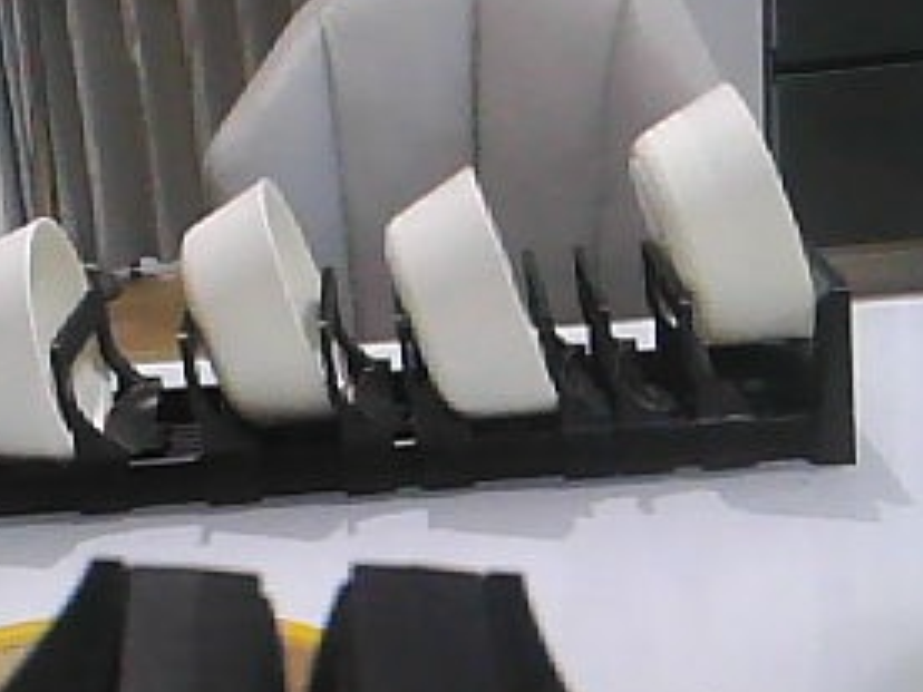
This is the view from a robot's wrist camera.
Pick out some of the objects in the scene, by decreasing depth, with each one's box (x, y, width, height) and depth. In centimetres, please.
1. white cup: [181, 177, 150, 248]; 72.2 cm
2. white cup: [385, 167, 173, 251]; 70.1 cm
3. white cup: [629, 84, 187, 260]; 69.8 cm

